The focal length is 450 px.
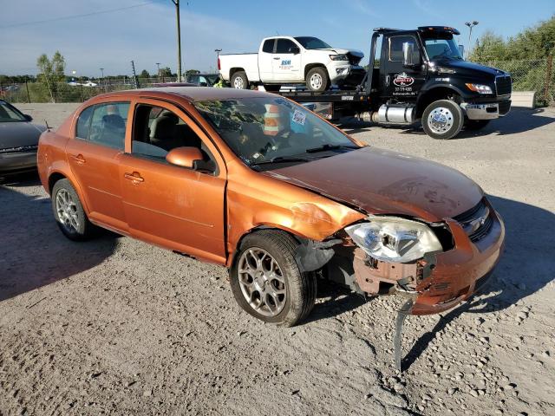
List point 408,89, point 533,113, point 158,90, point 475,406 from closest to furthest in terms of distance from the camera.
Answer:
1. point 475,406
2. point 158,90
3. point 408,89
4. point 533,113

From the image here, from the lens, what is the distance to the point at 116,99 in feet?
14.6

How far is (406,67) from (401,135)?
6.07ft

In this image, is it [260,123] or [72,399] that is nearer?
[72,399]

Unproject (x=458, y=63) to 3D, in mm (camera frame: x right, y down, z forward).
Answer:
(4618, -3688, 11477)

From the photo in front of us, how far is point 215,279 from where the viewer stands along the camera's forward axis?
406 cm

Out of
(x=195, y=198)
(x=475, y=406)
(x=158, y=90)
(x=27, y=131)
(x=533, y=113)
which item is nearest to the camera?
(x=475, y=406)

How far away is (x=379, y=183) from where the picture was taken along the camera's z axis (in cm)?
317

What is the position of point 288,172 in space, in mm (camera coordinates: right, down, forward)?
(80, -258, 3301)

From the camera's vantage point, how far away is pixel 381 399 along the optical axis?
8.27 feet

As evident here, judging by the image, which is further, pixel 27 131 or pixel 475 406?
pixel 27 131

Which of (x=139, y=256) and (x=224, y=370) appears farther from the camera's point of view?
(x=139, y=256)

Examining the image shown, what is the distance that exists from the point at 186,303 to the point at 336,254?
1373 millimetres

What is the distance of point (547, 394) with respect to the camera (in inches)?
99.3

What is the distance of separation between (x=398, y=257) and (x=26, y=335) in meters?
2.69

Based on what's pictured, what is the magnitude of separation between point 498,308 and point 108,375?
2813 millimetres

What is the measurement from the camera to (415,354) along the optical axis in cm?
293

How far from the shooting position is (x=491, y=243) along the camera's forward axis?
120 inches

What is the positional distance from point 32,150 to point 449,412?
25.6 feet

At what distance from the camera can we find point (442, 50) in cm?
1188

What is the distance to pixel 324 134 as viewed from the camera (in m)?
4.31

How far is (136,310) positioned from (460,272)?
7.95ft

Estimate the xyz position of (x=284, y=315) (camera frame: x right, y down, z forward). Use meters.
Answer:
(0.05, 0.75, 3.17)
